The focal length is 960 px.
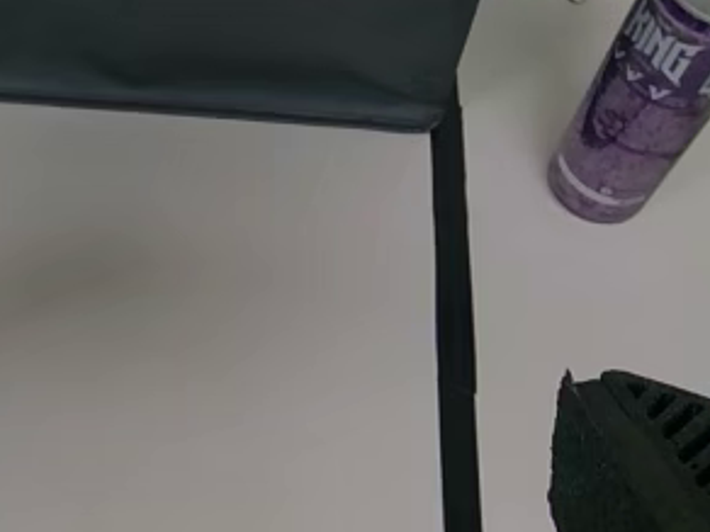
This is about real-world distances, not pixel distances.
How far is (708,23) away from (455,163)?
0.167m

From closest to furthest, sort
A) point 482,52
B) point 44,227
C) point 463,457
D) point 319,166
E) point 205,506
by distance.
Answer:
point 205,506 < point 463,457 < point 44,227 < point 319,166 < point 482,52

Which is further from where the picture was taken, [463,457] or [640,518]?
[463,457]

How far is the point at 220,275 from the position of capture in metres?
0.492

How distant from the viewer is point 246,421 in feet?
1.491

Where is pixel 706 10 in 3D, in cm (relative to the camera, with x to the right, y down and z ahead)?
(14.5, -10.5, 41.4)

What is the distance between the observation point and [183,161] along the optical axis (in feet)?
1.714

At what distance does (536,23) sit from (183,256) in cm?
26.9

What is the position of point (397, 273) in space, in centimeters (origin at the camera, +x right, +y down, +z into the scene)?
(2.2, 0.5, 50.6)

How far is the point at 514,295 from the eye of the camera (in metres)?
0.509

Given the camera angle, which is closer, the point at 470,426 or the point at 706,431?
the point at 706,431

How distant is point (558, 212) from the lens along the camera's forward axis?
0.538 m

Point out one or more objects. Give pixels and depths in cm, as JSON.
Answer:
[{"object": "purple can", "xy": [655, 93], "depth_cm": 44.3}]

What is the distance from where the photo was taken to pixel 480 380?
48.2 cm

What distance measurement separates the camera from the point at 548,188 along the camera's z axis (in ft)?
1.788

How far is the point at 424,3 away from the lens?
0.475 m

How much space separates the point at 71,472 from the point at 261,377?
101 mm

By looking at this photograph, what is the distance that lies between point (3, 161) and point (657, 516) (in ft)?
1.579
